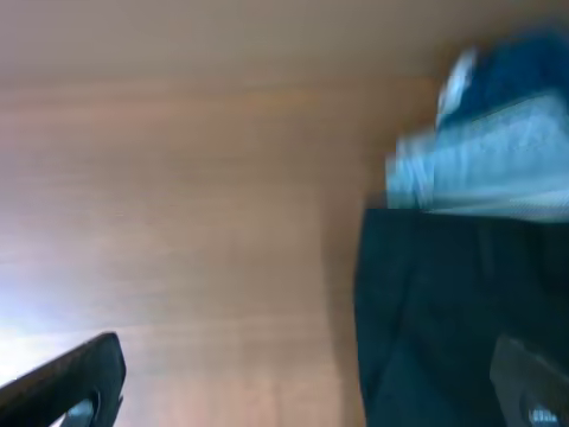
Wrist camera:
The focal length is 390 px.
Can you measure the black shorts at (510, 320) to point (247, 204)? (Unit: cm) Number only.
23.0
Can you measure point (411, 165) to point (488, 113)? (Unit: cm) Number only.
7.7
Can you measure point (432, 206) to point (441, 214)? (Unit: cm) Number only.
1.3
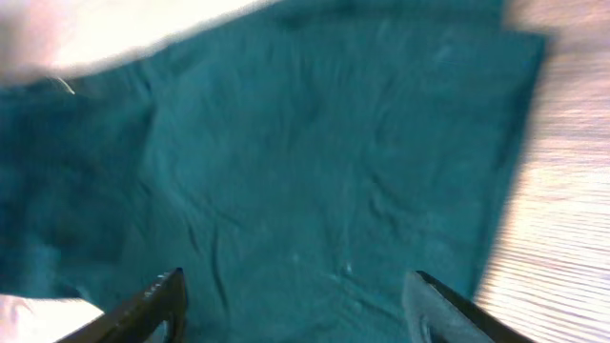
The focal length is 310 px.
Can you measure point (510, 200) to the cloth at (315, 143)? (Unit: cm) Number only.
11.8
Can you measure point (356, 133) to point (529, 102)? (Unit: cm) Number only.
9.1
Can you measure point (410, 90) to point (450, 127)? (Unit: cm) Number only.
3.2
